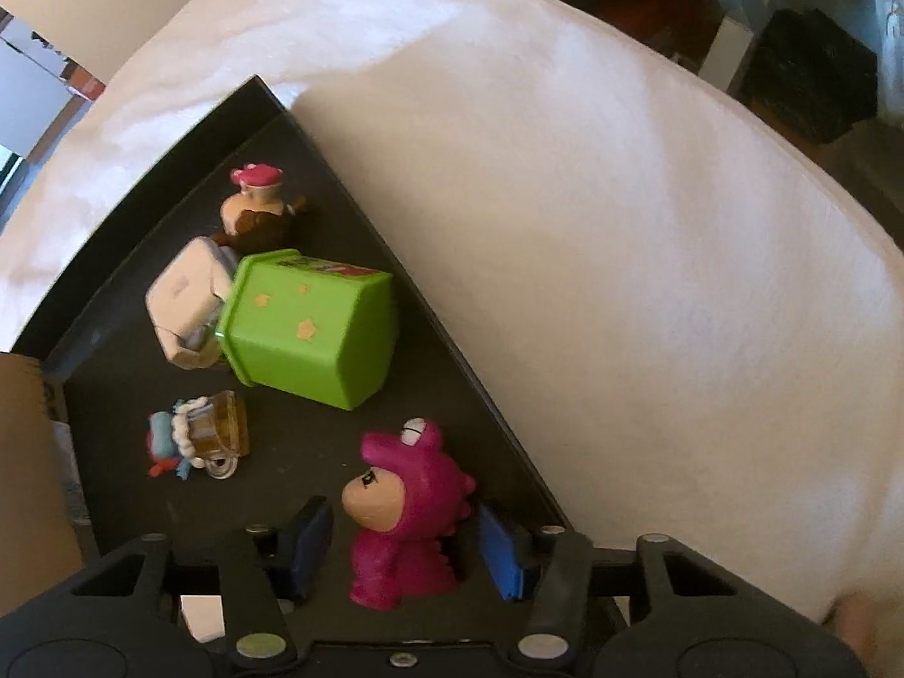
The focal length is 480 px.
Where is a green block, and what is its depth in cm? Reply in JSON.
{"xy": [306, 326], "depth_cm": 14.3}
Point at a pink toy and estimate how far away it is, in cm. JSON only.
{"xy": [409, 503], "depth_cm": 13.5}
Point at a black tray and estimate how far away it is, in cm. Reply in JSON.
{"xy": [92, 335], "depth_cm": 25.6}
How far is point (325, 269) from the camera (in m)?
0.15
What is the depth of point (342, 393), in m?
0.15
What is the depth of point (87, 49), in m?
0.85
